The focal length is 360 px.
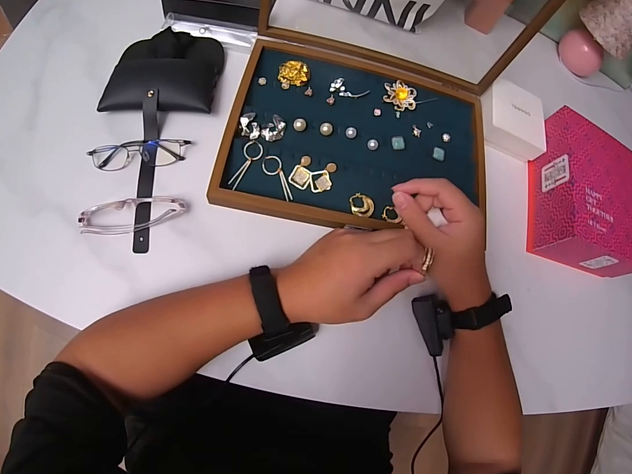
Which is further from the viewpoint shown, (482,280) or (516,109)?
(516,109)

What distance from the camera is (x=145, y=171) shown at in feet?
1.337

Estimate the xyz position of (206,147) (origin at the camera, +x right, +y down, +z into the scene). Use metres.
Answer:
(-0.139, -0.111, 0.427)

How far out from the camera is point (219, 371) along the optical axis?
0.375 meters

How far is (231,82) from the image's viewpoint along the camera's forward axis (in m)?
0.451

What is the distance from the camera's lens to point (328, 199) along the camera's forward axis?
0.423m

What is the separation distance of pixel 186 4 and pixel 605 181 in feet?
2.294

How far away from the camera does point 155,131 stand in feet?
1.338

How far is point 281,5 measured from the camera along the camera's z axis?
1.644 ft

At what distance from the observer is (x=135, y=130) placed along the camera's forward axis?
402 millimetres

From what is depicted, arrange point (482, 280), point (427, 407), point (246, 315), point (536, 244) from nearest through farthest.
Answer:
1. point (246, 315)
2. point (482, 280)
3. point (427, 407)
4. point (536, 244)

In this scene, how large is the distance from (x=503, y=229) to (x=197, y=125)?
0.435 m

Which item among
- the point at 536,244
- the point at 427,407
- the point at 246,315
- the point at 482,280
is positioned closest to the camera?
the point at 246,315

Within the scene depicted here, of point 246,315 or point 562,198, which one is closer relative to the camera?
point 246,315

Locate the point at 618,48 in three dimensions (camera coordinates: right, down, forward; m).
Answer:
(0.614, -0.376, 0.453)

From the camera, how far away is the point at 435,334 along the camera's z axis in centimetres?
37.7

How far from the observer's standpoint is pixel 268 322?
331 millimetres

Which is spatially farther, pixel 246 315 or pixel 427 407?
pixel 427 407

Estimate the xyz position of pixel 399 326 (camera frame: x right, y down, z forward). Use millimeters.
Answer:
(98, 107, 410)

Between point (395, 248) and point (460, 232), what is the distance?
0.251 ft

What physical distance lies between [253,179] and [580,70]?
0.785 metres

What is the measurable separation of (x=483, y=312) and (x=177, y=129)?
16.80 inches

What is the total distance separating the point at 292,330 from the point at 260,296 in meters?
0.052
